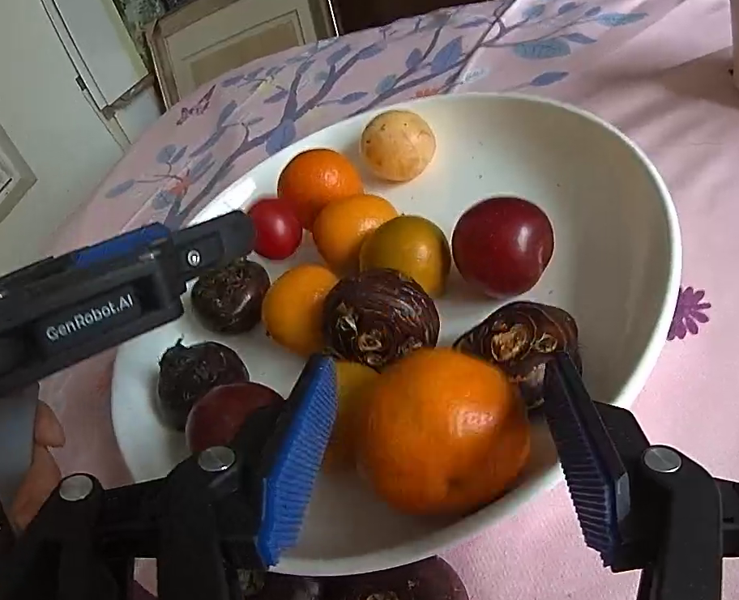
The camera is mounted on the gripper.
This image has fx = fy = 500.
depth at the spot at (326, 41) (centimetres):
54.4
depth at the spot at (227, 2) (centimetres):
109.5
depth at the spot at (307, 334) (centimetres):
19.4
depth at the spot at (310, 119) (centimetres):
40.4
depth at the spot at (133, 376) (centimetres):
21.8
